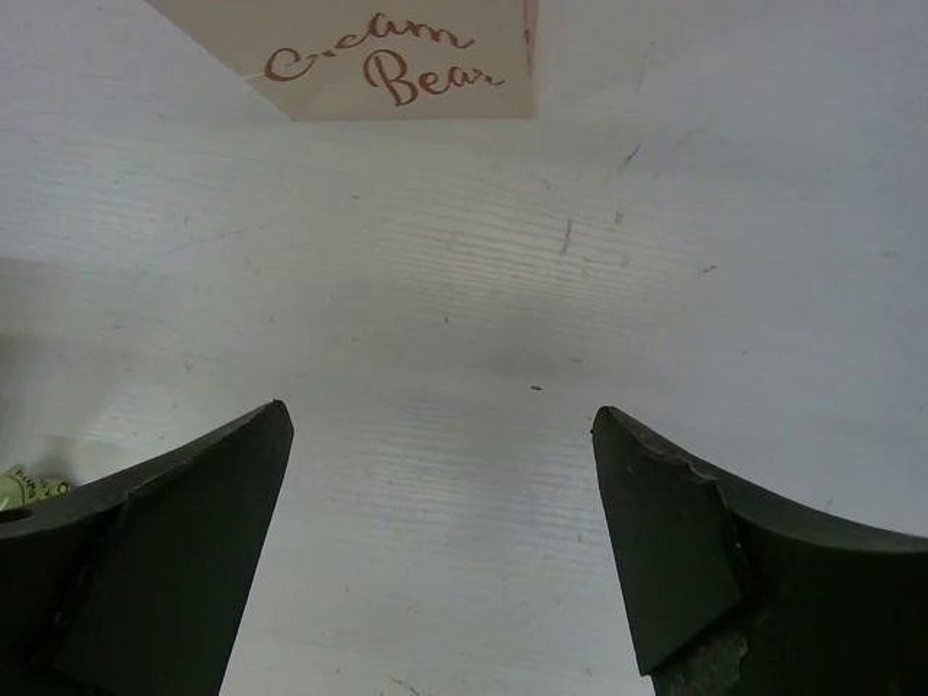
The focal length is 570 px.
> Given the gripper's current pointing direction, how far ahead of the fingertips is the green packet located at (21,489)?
Still 3.8 centimetres.
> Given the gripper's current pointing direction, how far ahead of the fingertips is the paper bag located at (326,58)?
Still 11.5 centimetres.
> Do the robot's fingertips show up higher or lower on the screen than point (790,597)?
The robot's fingertips are higher in the photo.
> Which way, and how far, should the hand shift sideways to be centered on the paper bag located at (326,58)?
It comes to 4.1 centimetres left.
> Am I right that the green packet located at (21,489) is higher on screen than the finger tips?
No.
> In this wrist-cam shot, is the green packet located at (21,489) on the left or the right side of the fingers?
Pretty sure it's left.
